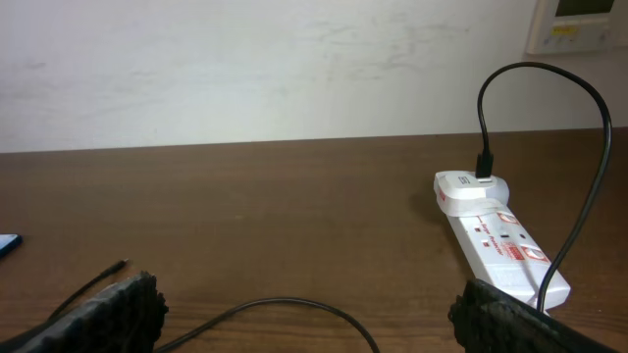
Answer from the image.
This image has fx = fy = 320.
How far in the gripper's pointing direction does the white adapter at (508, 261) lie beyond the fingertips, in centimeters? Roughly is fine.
16 cm

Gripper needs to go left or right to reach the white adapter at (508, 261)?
right

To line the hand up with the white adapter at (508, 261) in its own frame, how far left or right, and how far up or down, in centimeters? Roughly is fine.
18 cm right, 12 cm down

